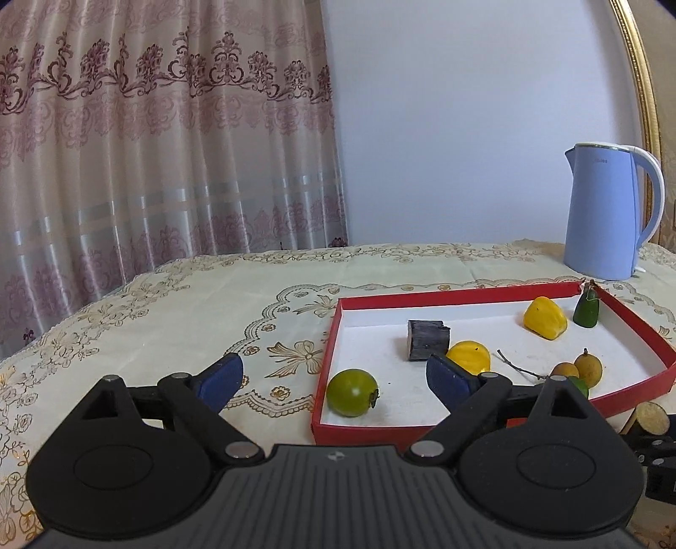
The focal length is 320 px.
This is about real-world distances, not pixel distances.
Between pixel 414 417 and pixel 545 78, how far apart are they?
3.852ft

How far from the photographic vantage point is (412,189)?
1.226 m

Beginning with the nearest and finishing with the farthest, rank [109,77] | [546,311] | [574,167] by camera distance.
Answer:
[546,311], [574,167], [109,77]

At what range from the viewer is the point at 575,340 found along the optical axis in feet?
0.844

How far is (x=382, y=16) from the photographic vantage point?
38.76 inches

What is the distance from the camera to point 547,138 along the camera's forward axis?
2.825ft

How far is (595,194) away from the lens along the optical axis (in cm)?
37.9

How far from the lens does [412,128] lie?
3.725ft

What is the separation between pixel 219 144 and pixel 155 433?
103.9cm

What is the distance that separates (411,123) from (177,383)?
1.281 meters

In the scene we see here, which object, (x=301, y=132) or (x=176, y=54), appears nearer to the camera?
(x=176, y=54)

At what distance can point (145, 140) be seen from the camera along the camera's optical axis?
0.743m

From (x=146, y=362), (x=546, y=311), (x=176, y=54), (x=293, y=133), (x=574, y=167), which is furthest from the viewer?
(x=293, y=133)

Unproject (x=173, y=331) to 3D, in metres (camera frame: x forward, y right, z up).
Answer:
(0.373, -0.213, -0.067)

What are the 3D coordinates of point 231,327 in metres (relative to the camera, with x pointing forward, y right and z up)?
(0.374, -0.129, -0.058)

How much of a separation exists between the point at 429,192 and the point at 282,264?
2.711ft

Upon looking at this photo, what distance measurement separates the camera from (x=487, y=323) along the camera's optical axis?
12.47 inches

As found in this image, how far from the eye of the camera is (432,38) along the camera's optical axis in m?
0.926

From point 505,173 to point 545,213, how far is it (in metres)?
0.220

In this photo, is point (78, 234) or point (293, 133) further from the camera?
point (293, 133)

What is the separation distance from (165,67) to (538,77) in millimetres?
1220

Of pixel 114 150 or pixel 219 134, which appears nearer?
pixel 114 150

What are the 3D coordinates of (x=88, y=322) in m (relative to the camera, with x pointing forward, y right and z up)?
(0.403, -0.409, -0.070)
